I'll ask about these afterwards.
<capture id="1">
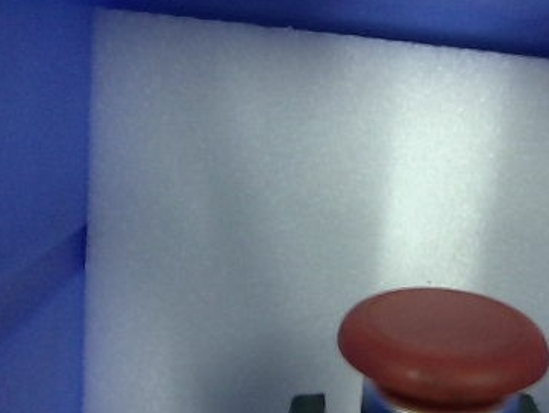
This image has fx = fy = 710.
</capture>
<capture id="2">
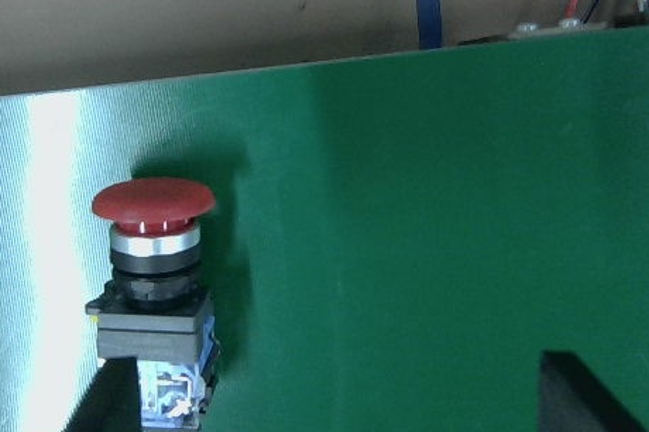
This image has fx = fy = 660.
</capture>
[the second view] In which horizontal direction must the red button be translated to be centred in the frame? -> Right.
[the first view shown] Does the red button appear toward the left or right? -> Right.
